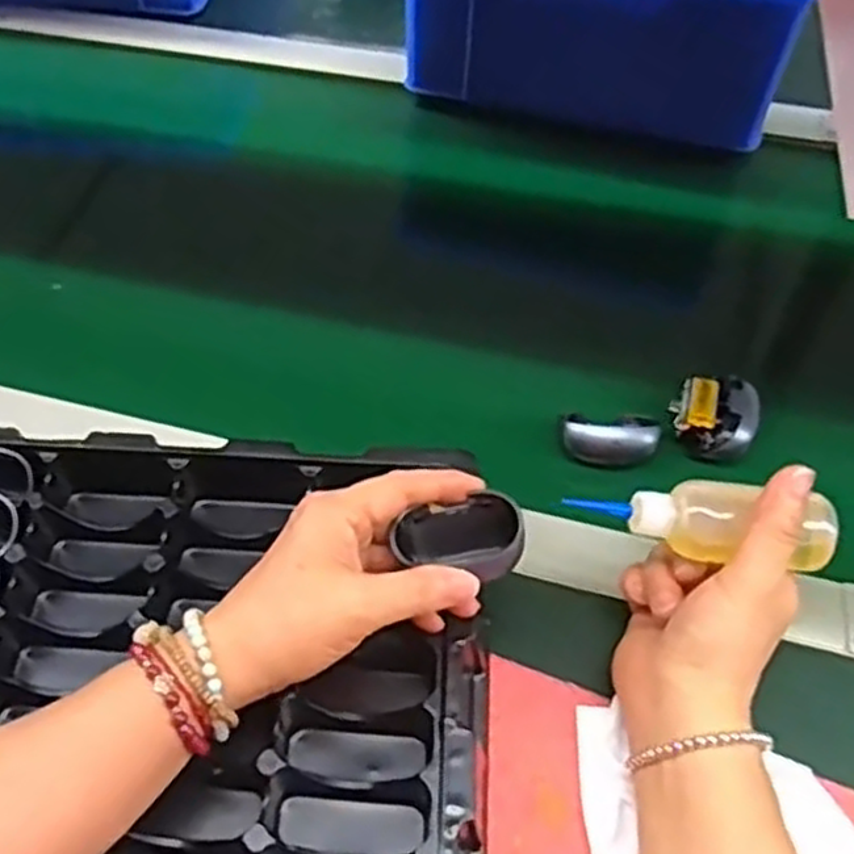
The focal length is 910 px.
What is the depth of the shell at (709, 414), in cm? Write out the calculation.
Endpoints: (670, 416), (761, 416)
Physical size ≈ 5.3 cm
Size in the image = 761 - 670 = 91 px
Distance from the camera = focal length * physical size / size in the image = 910 * 5.3 / 91 = 53.0 cm
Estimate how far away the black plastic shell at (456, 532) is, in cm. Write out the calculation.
Endpoints: (388, 539), (524, 539)
Physical size ≈ 6.1 cm
Size in the image = 524 - 388 = 136 px
Distance from the camera = focal length * physical size / size in the image = 910 * 6.1 / 136 = 40.8 cm
